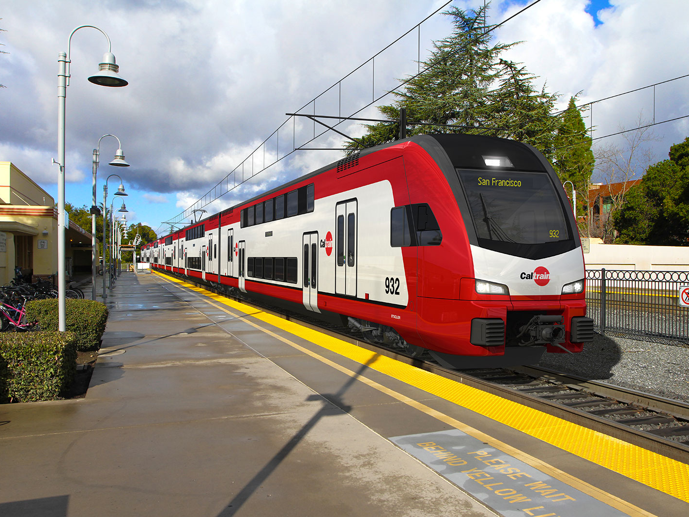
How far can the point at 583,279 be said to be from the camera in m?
8.02

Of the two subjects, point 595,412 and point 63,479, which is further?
point 595,412

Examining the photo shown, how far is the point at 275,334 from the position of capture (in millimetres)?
12966

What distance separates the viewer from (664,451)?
530 cm

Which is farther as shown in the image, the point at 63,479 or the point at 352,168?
the point at 352,168

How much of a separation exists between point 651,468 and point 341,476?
9.14 feet

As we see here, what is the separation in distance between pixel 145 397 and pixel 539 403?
503 centimetres

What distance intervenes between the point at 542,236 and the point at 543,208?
0.48 metres

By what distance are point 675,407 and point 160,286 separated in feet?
107

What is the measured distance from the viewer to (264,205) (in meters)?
17.5

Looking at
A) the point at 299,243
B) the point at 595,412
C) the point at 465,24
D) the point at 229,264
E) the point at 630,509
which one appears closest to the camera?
the point at 630,509

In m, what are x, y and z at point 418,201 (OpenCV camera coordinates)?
(1.12, -0.85, 8.27)

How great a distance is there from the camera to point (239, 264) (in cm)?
2083

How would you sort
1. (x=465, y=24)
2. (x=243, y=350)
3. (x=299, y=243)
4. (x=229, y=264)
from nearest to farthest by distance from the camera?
(x=243, y=350) → (x=299, y=243) → (x=229, y=264) → (x=465, y=24)

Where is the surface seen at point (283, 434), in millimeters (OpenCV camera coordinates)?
(-632, 1817, 5657)

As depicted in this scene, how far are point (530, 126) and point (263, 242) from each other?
1868cm

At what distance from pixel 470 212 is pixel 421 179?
105cm

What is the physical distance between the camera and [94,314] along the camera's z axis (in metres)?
10.7

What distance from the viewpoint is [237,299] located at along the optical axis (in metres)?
24.3

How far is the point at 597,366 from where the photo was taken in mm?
10316

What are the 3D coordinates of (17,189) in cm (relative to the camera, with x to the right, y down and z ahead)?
(-2048, -434, 3407)

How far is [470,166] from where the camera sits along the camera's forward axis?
26.2 ft

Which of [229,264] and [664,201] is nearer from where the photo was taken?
[229,264]
